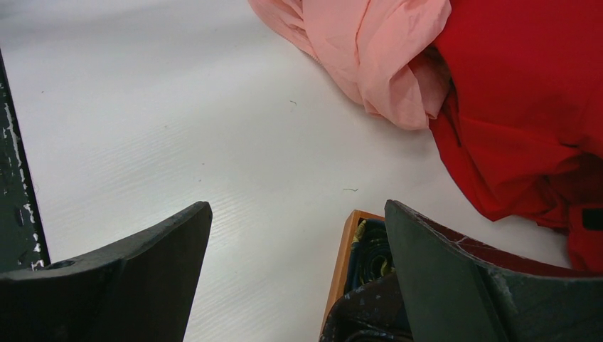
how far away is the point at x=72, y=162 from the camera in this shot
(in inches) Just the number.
13.6
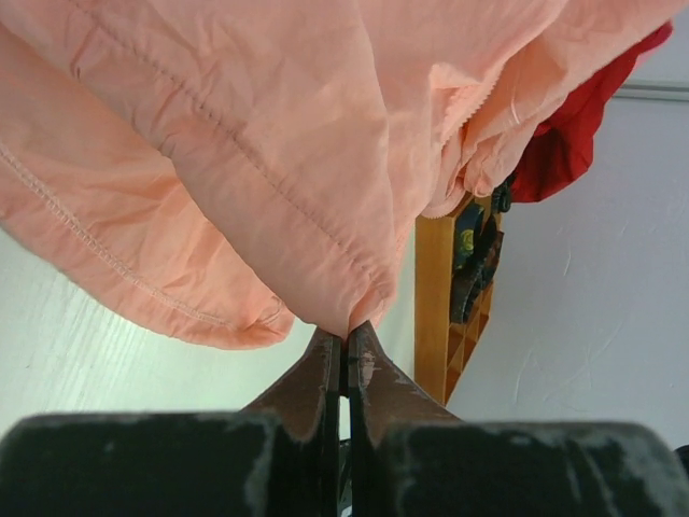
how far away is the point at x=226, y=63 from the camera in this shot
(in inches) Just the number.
4.9
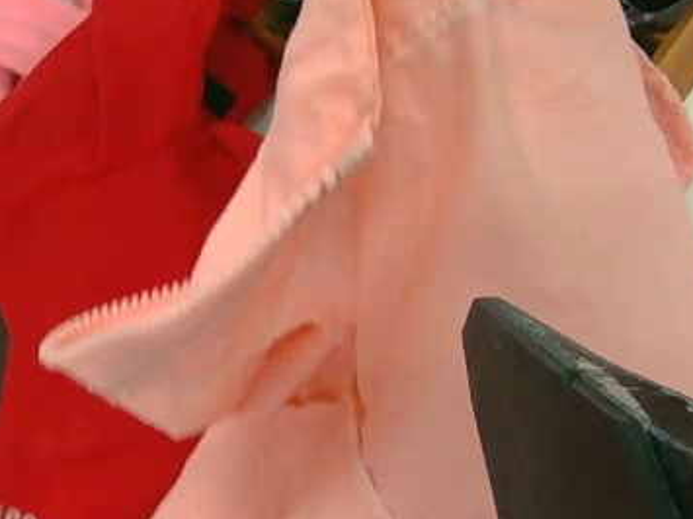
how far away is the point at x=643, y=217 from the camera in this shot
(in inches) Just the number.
7.9
